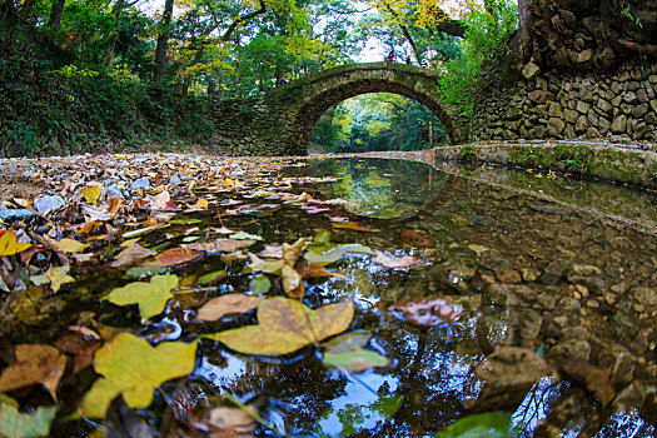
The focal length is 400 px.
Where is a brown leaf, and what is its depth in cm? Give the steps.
Position in the image: (228, 305)
Edges: (198, 313), (263, 298)
Size in pixels = √((263 − 198)² + (313 − 298)²) = 67 px
Real size ≈ 7.8 cm
Depth = focal length × real size ÷ size in pixels = 400 × 7.8 ÷ 67 = 46.6 cm
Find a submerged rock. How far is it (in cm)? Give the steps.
Position in the image: (508, 378)
Edges: (471, 407), (538, 356)
Size in pixels = √((538 − 471)² + (407 − 356)²) = 84 px
Real size ≈ 8.0 cm
Depth = focal length × real size ÷ size in pixels = 400 × 8.0 ÷ 84 = 38.1 cm
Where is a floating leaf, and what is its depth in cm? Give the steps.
Position in the image: (287, 327)
Edges: (207, 337), (353, 313)
Size in pixels = √((353 − 207)² + (337 − 313)²) = 148 px
Real size ≈ 15.5 cm
Depth = focal length × real size ÷ size in pixels = 400 × 15.5 ÷ 148 = 41.9 cm
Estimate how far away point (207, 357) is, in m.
0.391
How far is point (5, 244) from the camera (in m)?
0.531
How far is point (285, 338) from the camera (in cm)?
40.3
